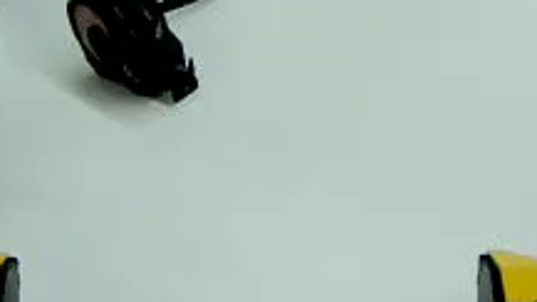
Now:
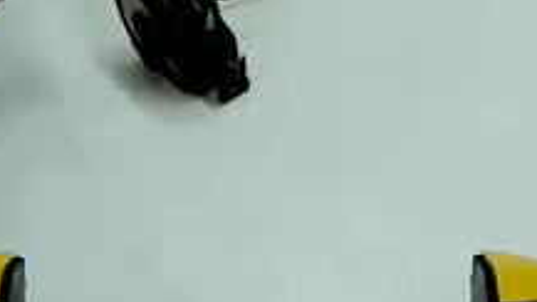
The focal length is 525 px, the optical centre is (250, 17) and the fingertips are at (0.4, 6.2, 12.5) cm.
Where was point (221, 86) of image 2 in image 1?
[174, 87]
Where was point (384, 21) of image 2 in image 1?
[312, 22]
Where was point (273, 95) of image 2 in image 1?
[221, 100]
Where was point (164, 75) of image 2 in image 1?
[121, 82]
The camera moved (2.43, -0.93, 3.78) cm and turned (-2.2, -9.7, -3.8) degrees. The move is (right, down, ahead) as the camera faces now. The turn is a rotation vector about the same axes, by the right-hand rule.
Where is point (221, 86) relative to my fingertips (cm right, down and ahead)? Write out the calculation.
In image 1: (174, 87)
Lens distortion: small
Corrected for the turn = (174, 87) rotated by (2.2, 9.7, 3.8) degrees = (260, 64)
Parallax in x = 260 − 221 = 39 px
Pixels from centre = 260 − 250 = 10 px
Depth = (focal length × move right − pixels from centre × move ahead) / parallax = (525 × 2.43 − 10 × 3.78) / 39 = (1275.75 − 37.8) / 39 = 1237.95 / 39 = 31.7 cm
Right of the camera = (x − centre x) × depth / focal length = (221 − 250) × 31.7 / 525 = -1.8 cm
Down from the camera = (y − centre y) × depth / focal length = (86 − 17) × 31.7 / 525 = 4.2 cm
Offset = (right, down, depth) − fingertips = (-1.8, 4.2, 31.7) − (0.4, 6.2, 12.5) = (-2.2, -2.0, 19.2) cm
Between the fingers? no
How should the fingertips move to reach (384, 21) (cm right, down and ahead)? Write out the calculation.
In image 1: (312, 22)
Lens distortion: too large to triangulate
Depth by eye ≈ 36.8 cm
Right of the camera ≈ 9.6 cm
Down from the camera ≈ 0.2 cm
Offset = (right, down, depth) − fingertips = (9.6, 0.2, 36.8) − (0.4, 6.2, 12.5) = (9.2, -6.0, 24.3) cm
Between the fingers? no
